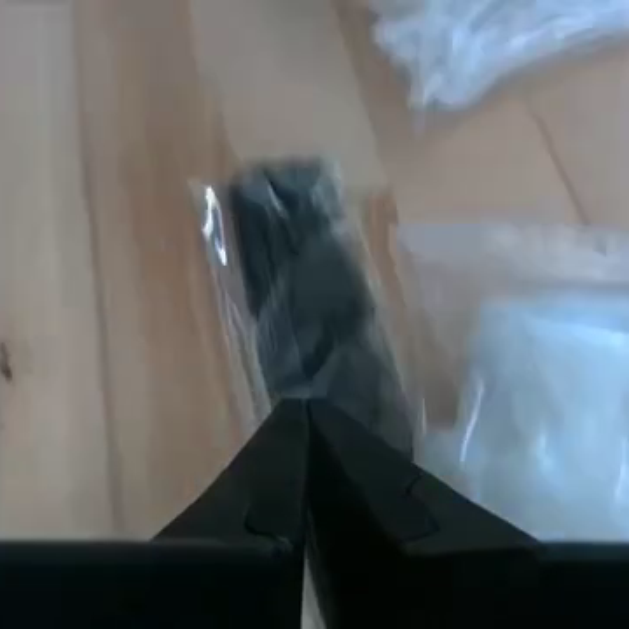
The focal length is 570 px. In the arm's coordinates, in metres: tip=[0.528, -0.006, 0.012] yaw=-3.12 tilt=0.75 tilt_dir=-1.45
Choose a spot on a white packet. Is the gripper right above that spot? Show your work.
White packet: at (624, 420)
Spot straight below the gripper: (314, 437)
Gap right in the image ≈ 0.065 m
Gap up in the image ≈ 0.002 m
Image right, in the arm's axes = (cos(yaw), sin(yaw)) = (cos(-3.12), sin(-3.12)) = (-1.000, -0.022)
Image up, in the arm's axes = (-sin(yaw), cos(yaw)) = (0.022, -1.000)
Move = gap right * image right + gap up * image up = 0.065 * (-1.000, -0.022) + 0.002 * (0.022, -1.000) = (-0.065, -0.003) m
Goal = tip + move = (0.528, -0.006) + (-0.065, -0.003) = (0.463, -0.009) m
Length of the move = sqrt((-0.065)^2 + (-0.003)^2) = 0.065 m
Lined up (within 0.02 m)? 0.065 >= 0.02, so no
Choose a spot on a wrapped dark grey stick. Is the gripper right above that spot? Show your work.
Wrapped dark grey stick: at (301, 378)
Spot straight below the gripper: (314, 437)
Gap right in the image ≈ -0.003 m
Gap up in the image ≈ 0.014 m
Image right, in the arm's axes = (cos(yaw), sin(yaw)) = (cos(-3.12), sin(-3.12)) = (-1.000, -0.022)
Image up, in the arm's axes = (-sin(yaw), cos(yaw)) = (0.022, -1.000)
Move = gap right * image right + gap up * image up = -0.003 * (-1.000, -0.022) + 0.014 * (0.022, -1.000) = (0.003, -0.014) m
Goal = tip + move = (0.528, -0.006) + (0.003, -0.014) = (0.531, -0.020) m
Length of the move = sqrt(0.003^2 + (-0.014)^2) = 0.014 m
Lined up (within 0.02 m)? 0.014 < 0.02, so yes
